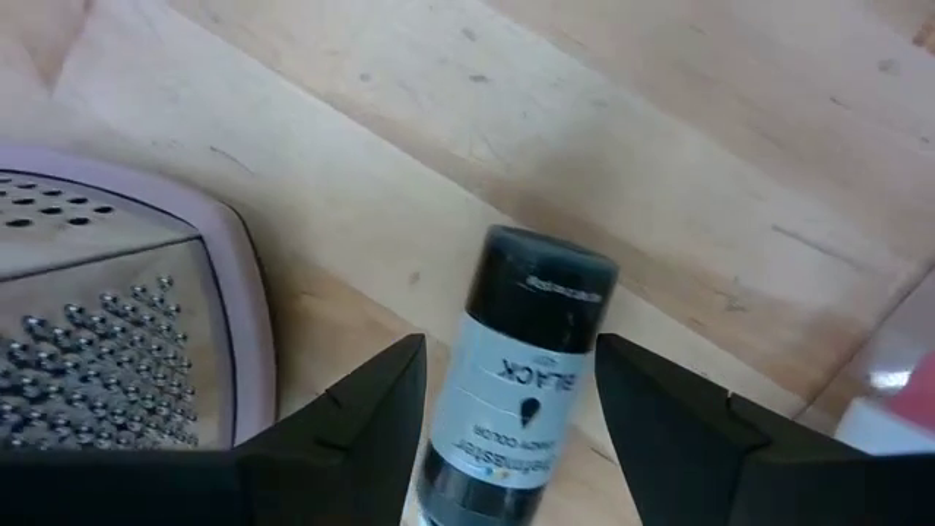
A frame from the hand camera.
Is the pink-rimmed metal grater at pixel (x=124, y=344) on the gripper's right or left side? left
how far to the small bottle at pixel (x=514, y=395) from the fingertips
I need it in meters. 0.010
